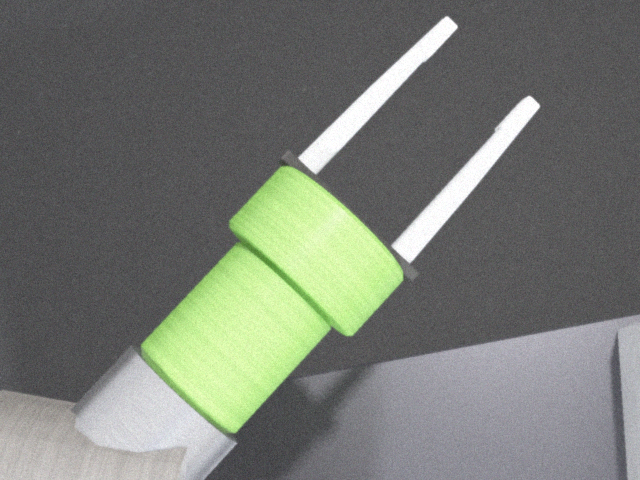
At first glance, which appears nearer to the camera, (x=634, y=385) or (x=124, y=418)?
(x=124, y=418)

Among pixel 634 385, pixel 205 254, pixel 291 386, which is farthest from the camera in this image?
pixel 205 254

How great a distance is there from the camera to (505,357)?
2.502 feet

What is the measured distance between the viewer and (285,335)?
502 millimetres

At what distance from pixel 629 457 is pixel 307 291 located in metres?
0.350

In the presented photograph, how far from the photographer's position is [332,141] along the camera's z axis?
1.739 ft

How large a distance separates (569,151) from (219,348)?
1.087 meters

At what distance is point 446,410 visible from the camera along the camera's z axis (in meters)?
0.759

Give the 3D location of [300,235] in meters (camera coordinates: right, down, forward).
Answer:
(-0.009, -0.002, 0.494)

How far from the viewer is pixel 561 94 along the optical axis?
1.509 m

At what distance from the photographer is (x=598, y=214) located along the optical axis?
1481mm

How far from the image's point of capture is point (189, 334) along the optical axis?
50.0cm

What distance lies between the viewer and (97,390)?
505 millimetres

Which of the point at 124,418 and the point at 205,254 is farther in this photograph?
the point at 205,254

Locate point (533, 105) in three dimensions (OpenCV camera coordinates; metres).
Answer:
(0.106, -0.067, 0.542)

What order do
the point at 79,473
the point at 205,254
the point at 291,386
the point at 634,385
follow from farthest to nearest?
the point at 205,254 → the point at 291,386 → the point at 634,385 → the point at 79,473

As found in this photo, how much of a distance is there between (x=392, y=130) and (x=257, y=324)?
1.040 meters

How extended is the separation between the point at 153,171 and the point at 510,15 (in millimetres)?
545

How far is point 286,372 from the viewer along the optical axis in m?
0.516

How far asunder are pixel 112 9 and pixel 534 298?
0.718 metres

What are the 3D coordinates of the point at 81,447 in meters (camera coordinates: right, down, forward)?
(-0.106, 0.092, 0.484)

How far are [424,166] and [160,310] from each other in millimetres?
412
